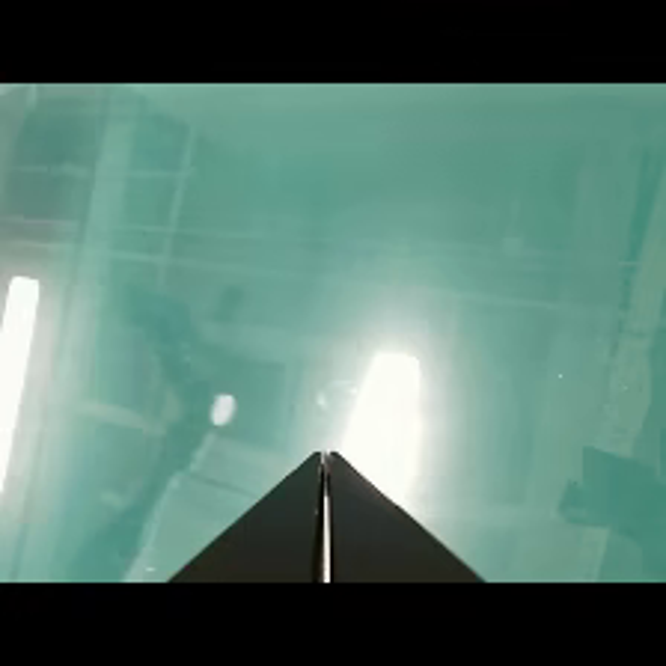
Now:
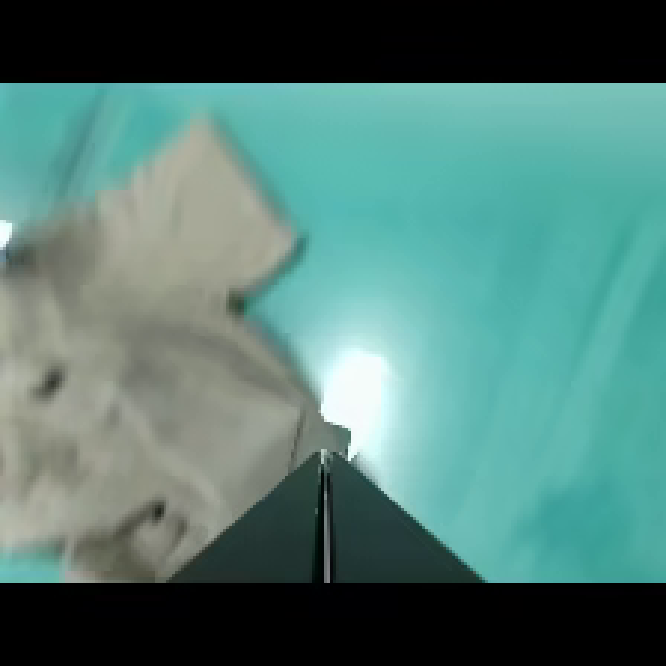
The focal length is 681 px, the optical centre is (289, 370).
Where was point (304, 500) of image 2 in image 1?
on the gripper
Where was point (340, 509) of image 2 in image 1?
on the gripper
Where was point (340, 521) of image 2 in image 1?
on the gripper
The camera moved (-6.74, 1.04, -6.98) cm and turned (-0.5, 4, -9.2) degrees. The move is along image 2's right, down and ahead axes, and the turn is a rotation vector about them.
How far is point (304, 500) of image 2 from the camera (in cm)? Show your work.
In image 1: it moves with the camera, so can't triangulate
Depth by eye ≈ 13.6 cm
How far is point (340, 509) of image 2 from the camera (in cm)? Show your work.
In image 1: it moves with the camera, so can't triangulate
Depth by eye ≈ 13.2 cm
